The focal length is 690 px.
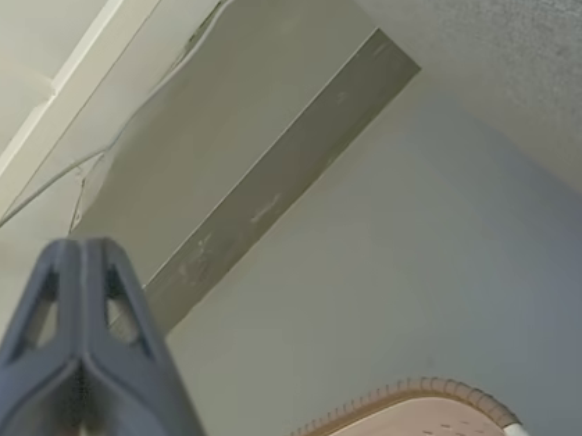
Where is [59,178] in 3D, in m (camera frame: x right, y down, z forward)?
(-0.359, -0.063, 1.043)

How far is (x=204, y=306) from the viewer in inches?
32.37

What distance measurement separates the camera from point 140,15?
2.462 feet

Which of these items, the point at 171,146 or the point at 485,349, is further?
the point at 171,146

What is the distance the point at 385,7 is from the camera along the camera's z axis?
1.315 feet

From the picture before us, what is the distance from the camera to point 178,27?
100.1cm

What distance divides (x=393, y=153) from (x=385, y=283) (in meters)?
0.14

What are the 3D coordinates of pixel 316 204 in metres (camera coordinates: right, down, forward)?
(0.024, -0.014, 0.772)

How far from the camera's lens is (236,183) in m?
0.76

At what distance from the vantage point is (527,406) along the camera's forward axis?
539 mm

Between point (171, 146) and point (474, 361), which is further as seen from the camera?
point (171, 146)

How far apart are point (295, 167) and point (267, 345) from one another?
0.19 meters

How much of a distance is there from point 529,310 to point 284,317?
0.781ft

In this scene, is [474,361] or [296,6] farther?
[296,6]

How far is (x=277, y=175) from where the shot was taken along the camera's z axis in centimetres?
76.8

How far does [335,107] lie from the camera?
2.442 ft

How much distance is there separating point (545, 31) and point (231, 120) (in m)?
0.57

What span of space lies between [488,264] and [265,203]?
25.2 centimetres

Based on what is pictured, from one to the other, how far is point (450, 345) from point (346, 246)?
15.3 cm

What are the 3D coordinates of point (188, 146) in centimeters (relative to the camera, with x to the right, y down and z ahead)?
(-12.4, -9.0, 86.2)

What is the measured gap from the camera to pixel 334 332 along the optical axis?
67.9cm
